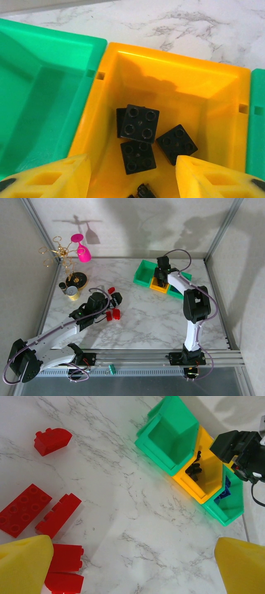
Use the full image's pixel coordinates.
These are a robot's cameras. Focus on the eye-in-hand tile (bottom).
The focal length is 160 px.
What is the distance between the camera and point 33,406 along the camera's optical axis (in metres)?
0.259

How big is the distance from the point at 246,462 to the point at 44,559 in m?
0.345

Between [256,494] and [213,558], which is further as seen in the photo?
[256,494]

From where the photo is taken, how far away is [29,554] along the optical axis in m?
0.072

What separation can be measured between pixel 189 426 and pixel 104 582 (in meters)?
0.430

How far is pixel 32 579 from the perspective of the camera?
7.5 cm

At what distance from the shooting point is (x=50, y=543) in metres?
0.093

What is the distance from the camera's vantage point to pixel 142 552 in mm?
308

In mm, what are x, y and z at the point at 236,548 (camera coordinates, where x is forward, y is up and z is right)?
(81, -27, 52)

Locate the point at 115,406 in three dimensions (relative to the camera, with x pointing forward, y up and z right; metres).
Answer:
(0.374, 0.205, -0.037)

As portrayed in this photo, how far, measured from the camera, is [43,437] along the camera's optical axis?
225 mm

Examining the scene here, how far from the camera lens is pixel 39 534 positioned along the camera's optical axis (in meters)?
0.214

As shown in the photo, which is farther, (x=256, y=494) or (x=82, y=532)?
(x=256, y=494)

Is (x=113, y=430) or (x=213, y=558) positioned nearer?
(x=113, y=430)

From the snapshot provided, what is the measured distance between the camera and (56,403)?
285 millimetres

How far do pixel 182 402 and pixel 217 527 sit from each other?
37.5 cm

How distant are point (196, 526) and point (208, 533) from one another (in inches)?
2.38
